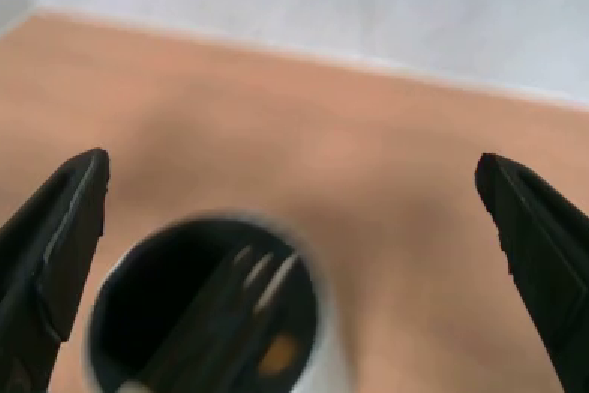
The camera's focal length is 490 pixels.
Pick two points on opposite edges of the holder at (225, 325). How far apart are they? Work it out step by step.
Real span ≈ 14.7 cm
Endpoints: (90, 325), (337, 325)
Span in pixels = 337 − 90 = 247 px
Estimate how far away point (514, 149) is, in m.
0.582
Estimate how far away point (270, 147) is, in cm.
68.2
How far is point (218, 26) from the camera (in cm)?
79.6
